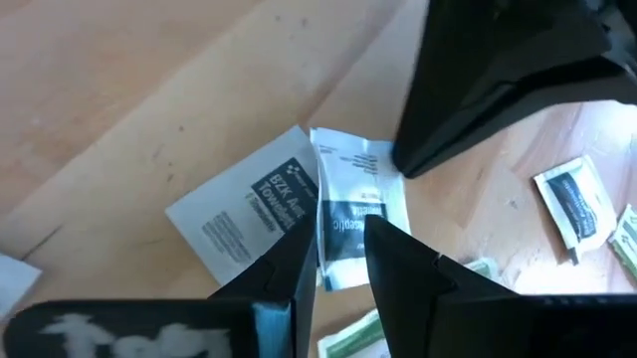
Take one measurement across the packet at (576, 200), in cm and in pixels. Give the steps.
Actual size ≈ 4.9 cm
Opposite edges: (560, 165), (598, 246)
Size in pixels = √((598 - 560)² + (246 - 165)²) = 89 px
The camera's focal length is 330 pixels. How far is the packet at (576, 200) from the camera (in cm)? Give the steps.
Depth = focal length × actual size / size in pixels = 330 × 4.9 / 89 = 18.2 cm
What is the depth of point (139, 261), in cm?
9.5
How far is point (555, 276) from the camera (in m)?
0.163
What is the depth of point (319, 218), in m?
0.115
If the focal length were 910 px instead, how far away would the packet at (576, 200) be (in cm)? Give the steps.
Depth = focal length × actual size / size in pixels = 910 × 4.9 / 89 = 50.1 cm
